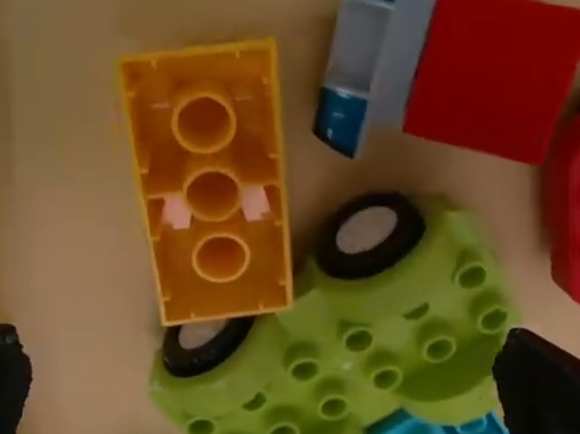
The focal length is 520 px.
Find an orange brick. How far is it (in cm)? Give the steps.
Pixel: (209, 158)
Edges: (196, 46), (232, 316)
Size in pixels = √((232 − 196)² + (316 − 46)²) = 272 px
Actual size ≈ 6.5 cm
Depth = focal length × actual size / size in pixels = 520 × 6.5 / 272 = 12.4 cm
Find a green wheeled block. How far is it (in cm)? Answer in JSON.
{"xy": [339, 369], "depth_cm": 14.0}
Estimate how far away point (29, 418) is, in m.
0.160
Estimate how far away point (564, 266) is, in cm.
14.5
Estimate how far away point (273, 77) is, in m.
0.110
